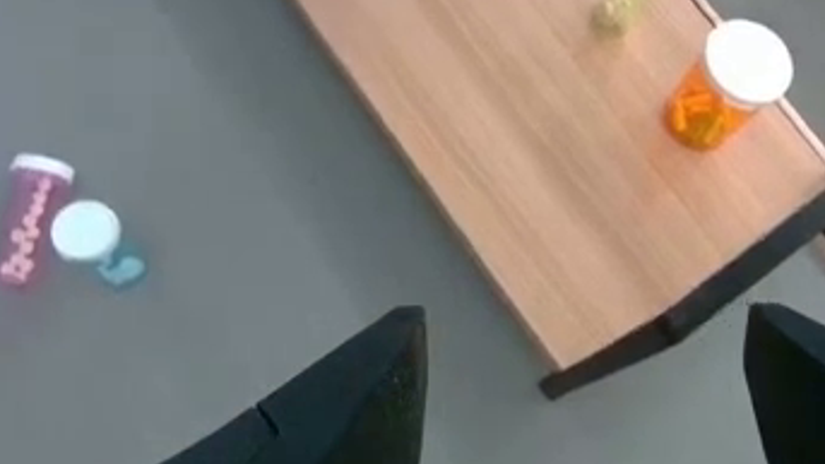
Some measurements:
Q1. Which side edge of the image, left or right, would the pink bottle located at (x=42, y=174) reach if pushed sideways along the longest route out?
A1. right

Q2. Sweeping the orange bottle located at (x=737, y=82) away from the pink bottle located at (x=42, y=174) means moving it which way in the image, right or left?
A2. right

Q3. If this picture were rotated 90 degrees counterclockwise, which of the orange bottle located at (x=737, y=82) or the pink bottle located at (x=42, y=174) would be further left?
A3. the orange bottle

